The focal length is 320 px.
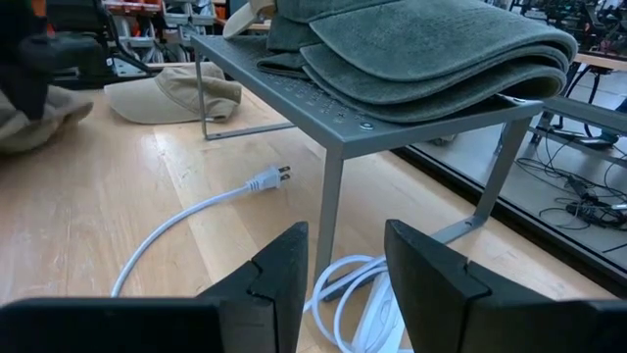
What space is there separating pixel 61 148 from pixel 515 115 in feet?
1.675

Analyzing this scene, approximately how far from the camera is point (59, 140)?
0.420m

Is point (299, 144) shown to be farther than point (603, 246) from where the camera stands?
No

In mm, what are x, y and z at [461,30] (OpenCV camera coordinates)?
(89, -90, 190)

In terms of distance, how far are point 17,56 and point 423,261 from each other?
14.56 inches

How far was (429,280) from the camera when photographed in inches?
2.88

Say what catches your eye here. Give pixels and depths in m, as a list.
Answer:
- plug (274, 176): 0.359 m

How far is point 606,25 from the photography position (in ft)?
6.445

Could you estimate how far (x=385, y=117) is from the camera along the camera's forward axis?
201 mm

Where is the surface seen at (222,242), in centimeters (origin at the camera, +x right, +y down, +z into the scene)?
(-8.4, 5.7, 28.8)

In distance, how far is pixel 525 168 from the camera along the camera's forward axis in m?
2.342

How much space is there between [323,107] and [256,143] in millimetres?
265

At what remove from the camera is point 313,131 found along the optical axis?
19.8cm

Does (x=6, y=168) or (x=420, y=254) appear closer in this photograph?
(x=420, y=254)

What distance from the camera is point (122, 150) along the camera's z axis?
1.355 feet

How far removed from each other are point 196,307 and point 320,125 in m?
0.163

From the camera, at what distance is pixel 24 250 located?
0.257 metres

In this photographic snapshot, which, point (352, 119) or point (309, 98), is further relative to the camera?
point (309, 98)
